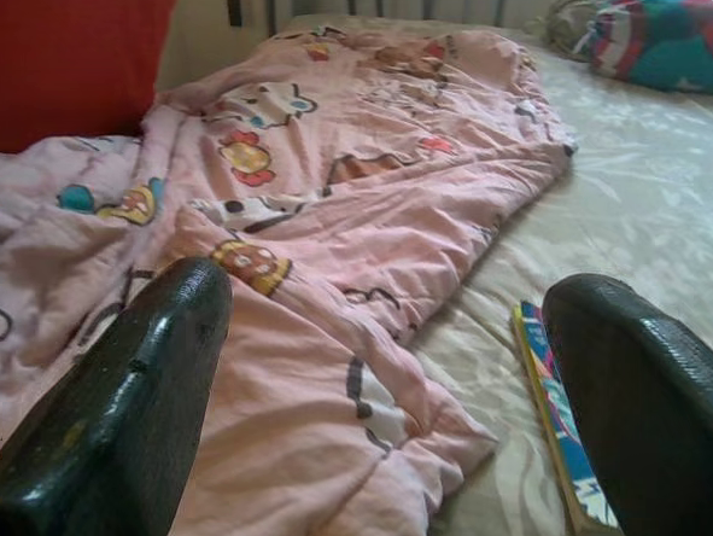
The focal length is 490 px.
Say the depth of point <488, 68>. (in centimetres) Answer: Approx. 101.3 cm.
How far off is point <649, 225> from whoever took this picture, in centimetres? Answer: Approx. 64.0 cm.
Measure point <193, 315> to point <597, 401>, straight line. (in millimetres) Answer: Approx. 70 mm.
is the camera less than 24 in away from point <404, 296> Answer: Yes.
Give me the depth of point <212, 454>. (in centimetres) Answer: Approx. 29.5 cm.
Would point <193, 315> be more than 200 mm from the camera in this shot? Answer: No.
